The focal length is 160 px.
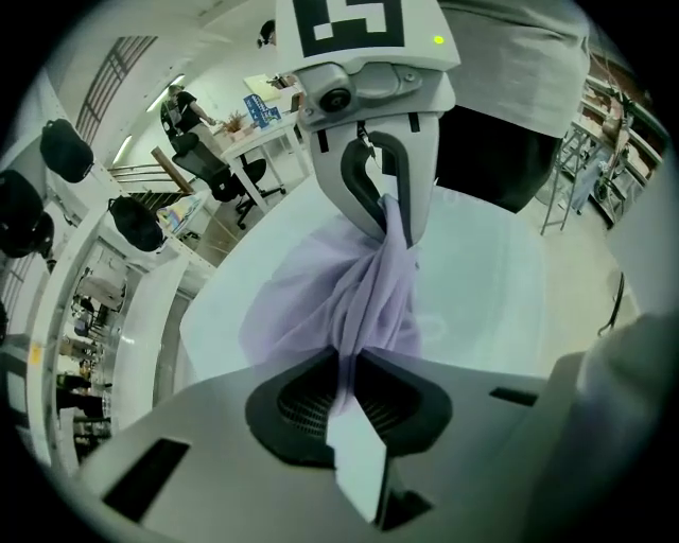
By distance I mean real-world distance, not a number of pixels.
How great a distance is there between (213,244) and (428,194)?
178.3 centimetres

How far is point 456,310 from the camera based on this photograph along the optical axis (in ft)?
0.610

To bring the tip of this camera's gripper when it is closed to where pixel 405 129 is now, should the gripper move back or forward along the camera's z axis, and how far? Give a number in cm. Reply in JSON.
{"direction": "back", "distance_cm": 3.0}

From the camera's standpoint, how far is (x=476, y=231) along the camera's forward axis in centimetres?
23.7

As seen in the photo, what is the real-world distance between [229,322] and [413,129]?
36.4 centimetres

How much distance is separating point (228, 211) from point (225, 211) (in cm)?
4.5

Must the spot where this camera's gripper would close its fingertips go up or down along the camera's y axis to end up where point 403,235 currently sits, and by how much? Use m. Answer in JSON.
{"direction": "up", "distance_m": 0.080}

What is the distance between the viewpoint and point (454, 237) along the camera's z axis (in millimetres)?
242

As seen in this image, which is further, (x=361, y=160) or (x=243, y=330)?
(x=243, y=330)

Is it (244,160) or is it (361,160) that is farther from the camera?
(244,160)

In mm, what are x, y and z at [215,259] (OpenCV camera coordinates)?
(-1185, -104, 1305)

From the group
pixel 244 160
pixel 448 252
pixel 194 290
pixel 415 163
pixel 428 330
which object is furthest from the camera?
pixel 244 160

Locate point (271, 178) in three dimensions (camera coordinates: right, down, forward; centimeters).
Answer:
(-103.1, -137.6, 210.0)

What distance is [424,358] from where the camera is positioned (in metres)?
0.167

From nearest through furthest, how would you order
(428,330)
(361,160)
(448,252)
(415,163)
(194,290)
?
(415,163) < (361,160) < (428,330) < (448,252) < (194,290)

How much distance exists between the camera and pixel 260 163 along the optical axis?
135.4 cm

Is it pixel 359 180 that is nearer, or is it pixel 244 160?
pixel 359 180

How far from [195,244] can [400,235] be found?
174.3 centimetres

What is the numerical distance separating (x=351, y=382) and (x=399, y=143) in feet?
0.540

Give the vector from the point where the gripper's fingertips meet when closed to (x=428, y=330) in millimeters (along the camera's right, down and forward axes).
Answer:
(106, 25, 74)

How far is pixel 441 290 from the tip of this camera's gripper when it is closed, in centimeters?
16.9

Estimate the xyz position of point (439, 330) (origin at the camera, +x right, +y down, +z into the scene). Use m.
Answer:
(0.129, 0.078, 0.180)

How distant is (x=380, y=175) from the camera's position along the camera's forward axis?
0.378 meters

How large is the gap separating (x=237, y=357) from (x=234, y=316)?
0.249 ft

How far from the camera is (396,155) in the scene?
0.308 ft

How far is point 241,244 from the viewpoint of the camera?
0.362 meters

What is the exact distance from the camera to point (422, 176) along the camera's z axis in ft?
0.310
